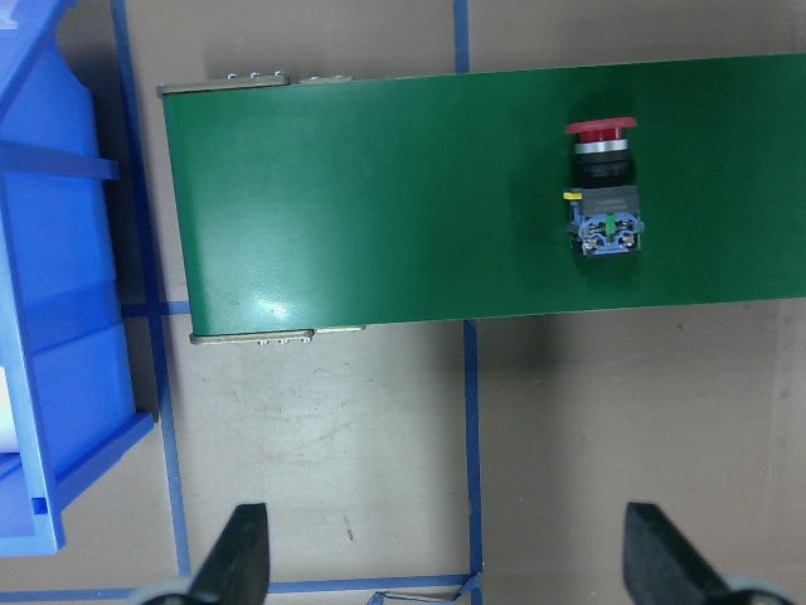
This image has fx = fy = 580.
Give the straight-line distance between the green belt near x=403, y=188 and the tool tip. In centimetres, please. Number only. Answer: 24.0
How much farther forward along the gripper's pointing direction is the red-capped button than the fingertips in centimetres? Number only. Answer: 20.1
need the TCP aimed at the red-capped button, camera frame up or down? Answer: up
Relative to where the hand is now, is the red-capped button left or right? Answer: right
